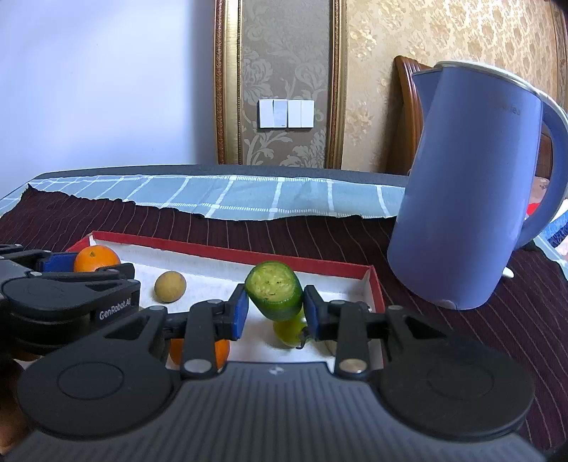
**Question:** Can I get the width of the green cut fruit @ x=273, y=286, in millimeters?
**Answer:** About 34 millimeters across.

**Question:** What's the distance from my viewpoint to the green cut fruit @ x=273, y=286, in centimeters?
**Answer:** 13.3 centimeters, roughly.

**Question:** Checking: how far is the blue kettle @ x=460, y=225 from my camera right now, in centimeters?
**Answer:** 19.2 centimeters from the camera.

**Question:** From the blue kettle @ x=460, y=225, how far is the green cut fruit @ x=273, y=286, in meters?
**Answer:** They're about 0.177 meters apart.

